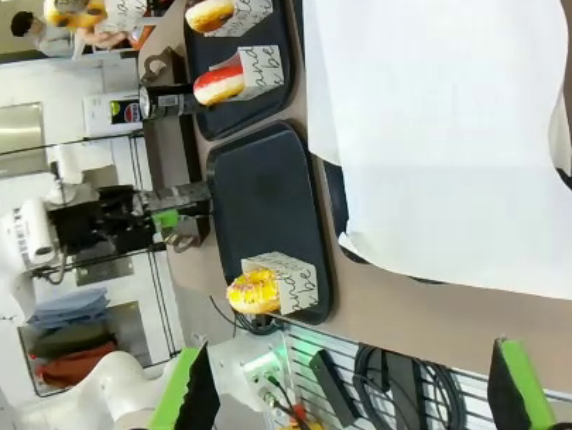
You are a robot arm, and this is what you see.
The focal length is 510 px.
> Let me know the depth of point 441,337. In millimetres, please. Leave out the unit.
460
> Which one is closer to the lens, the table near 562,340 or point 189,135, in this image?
table near 562,340
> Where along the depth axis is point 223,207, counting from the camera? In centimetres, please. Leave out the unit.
82.5
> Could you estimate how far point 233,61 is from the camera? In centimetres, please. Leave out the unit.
60.5
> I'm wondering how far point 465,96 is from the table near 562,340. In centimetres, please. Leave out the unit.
20.0
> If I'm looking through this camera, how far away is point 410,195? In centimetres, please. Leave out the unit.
43.4
